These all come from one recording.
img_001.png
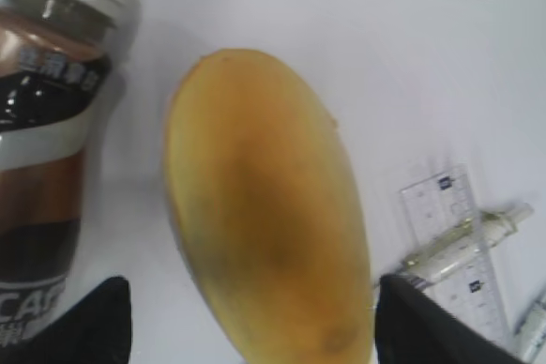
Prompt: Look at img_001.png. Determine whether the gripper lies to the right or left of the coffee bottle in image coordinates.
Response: right

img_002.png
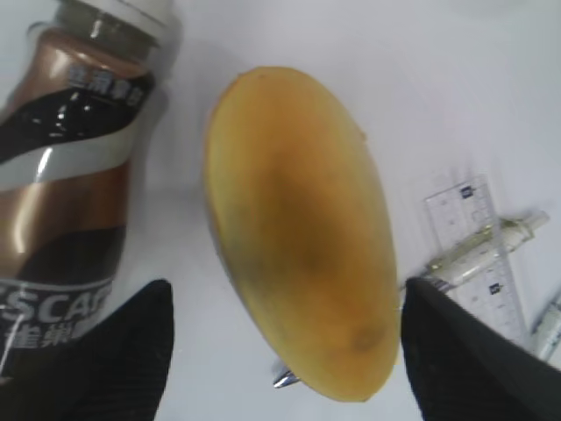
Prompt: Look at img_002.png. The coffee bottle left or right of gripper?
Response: left

